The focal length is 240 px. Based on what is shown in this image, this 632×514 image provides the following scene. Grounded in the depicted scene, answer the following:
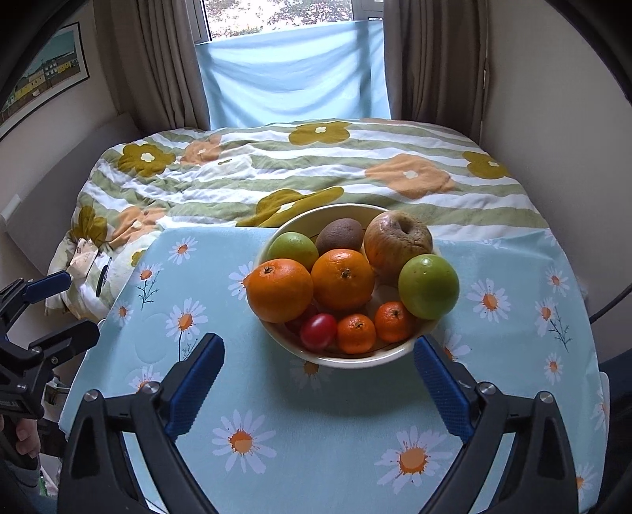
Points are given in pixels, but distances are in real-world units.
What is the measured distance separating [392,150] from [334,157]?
0.227 metres

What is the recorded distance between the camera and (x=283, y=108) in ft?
4.066

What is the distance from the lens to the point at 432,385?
87 millimetres

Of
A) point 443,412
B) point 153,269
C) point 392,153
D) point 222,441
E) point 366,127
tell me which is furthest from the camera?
point 366,127

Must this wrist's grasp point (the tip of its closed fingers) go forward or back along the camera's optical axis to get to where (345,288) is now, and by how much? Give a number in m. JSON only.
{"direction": "forward", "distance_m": 0.079}

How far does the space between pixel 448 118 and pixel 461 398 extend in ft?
4.927

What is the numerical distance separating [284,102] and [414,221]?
4.612 ft

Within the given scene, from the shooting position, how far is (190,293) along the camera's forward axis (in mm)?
284

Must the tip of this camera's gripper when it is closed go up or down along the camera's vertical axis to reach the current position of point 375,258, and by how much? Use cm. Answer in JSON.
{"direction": "up", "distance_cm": 4.7}

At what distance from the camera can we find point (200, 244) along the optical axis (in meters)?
0.337

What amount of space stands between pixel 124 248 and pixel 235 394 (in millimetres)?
749

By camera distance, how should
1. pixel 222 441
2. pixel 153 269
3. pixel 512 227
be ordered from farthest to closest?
1. pixel 512 227
2. pixel 153 269
3. pixel 222 441

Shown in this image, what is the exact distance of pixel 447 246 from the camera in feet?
0.942

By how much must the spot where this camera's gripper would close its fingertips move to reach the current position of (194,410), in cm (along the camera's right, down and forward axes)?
(-4.9, 1.8, -5.5)

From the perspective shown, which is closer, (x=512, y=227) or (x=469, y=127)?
(x=512, y=227)

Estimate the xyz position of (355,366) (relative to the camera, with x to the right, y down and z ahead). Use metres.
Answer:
(0.030, 0.076, 0.178)

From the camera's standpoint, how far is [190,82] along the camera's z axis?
0.973 meters

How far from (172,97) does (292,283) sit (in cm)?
155.2

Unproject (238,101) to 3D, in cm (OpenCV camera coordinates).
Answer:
(-48.8, -105.5, 119.4)

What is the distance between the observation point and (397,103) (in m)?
1.080

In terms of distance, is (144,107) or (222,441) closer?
(222,441)

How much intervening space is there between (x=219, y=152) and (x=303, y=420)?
3.624ft

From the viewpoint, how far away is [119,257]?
59.5 centimetres

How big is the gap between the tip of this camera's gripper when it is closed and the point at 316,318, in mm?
71

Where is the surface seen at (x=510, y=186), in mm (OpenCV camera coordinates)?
(660, -284, 591)

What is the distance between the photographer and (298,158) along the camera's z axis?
0.822 metres

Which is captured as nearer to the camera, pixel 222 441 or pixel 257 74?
pixel 222 441
